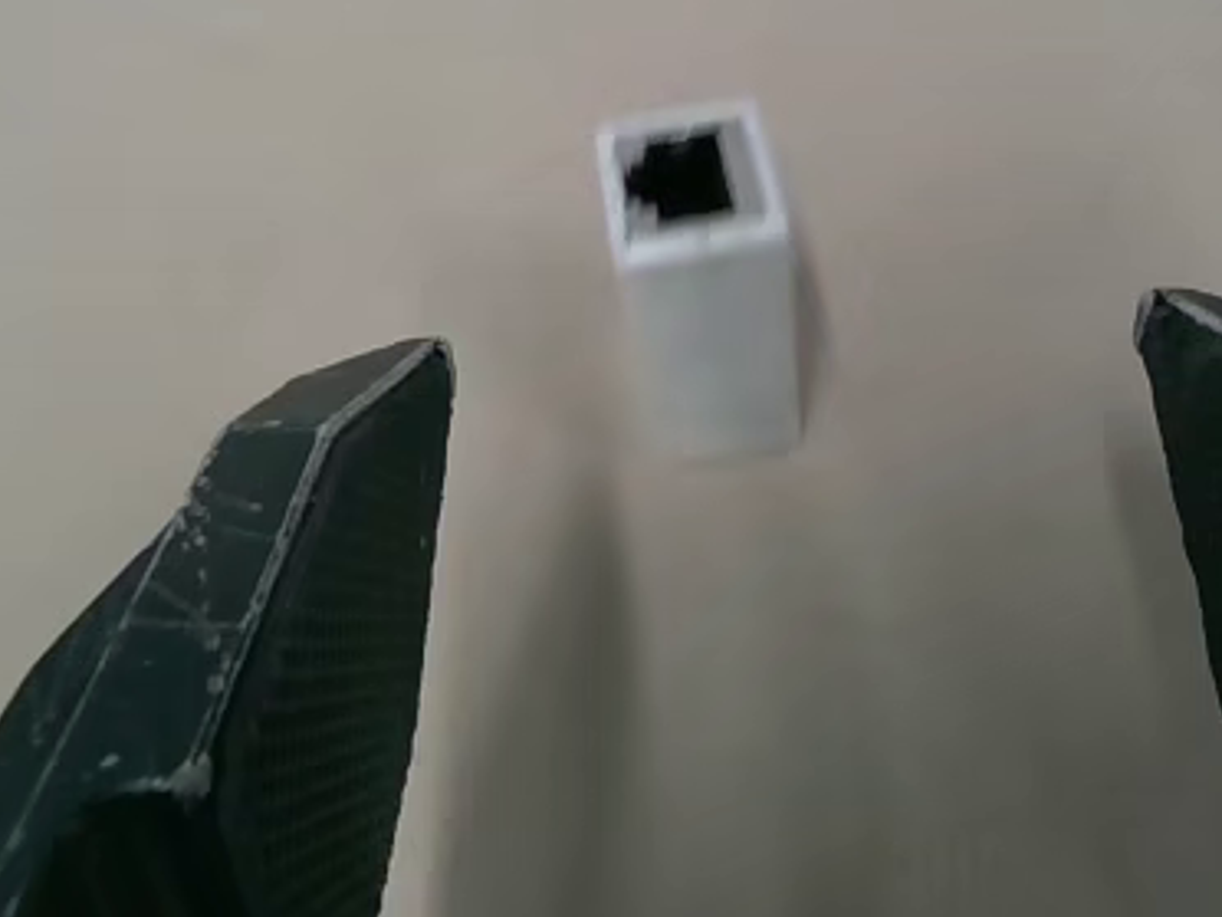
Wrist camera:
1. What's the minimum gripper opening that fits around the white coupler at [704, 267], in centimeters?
1.5
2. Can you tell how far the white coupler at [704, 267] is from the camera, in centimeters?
10.7
